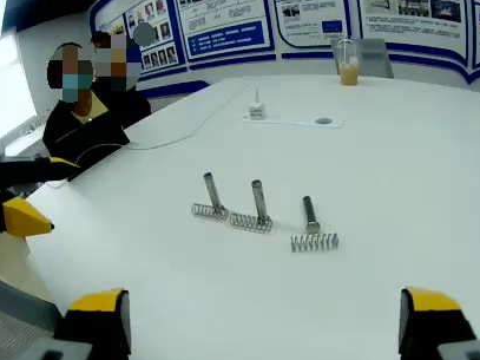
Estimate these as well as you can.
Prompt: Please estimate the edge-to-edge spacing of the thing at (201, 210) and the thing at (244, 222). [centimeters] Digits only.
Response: 1.1

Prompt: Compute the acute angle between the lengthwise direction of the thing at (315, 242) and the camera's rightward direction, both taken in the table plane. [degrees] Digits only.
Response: 14

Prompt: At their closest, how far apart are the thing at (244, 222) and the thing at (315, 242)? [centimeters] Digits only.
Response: 3.5

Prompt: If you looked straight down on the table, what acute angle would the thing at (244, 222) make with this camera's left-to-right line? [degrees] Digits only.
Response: 24

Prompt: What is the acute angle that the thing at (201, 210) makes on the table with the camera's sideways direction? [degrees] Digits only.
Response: 22

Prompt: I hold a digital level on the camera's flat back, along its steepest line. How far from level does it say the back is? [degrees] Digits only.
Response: 58

